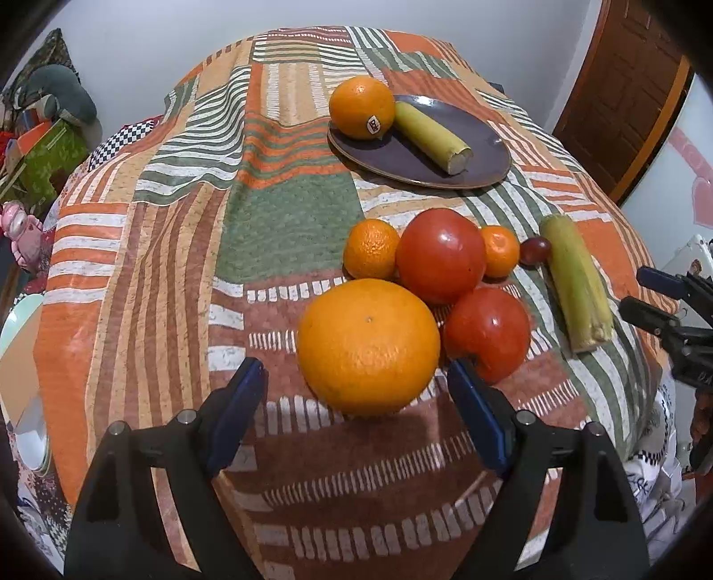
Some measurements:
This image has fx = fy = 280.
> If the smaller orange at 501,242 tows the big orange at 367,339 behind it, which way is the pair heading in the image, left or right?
Right.
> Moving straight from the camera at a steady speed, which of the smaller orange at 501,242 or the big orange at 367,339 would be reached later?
The smaller orange.
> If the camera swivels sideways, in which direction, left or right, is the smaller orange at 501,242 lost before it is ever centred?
Left.
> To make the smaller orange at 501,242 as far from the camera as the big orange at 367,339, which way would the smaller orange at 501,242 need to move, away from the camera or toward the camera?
Toward the camera.
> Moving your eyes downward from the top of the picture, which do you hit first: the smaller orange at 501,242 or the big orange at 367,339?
The smaller orange.
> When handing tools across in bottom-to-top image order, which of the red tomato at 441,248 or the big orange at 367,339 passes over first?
The big orange.
